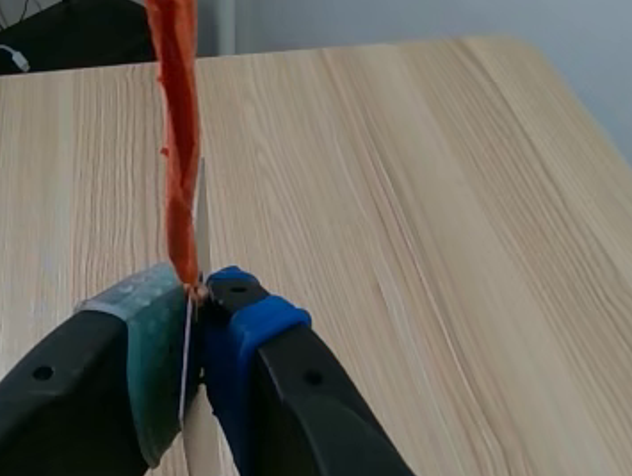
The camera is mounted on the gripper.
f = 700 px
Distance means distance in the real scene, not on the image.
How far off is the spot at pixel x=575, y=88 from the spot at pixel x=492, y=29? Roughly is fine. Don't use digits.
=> Six inches.
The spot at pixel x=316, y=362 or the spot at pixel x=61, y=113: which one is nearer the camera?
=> The spot at pixel x=316, y=362.
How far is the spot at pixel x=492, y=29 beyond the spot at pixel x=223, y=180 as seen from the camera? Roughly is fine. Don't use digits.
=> Eighteen inches.
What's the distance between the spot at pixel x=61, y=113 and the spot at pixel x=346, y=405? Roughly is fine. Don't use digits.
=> Twenty-four inches.
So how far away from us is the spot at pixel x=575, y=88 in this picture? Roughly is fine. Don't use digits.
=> Thirty-nine inches.
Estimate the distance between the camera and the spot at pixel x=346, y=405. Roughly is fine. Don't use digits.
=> Three inches.
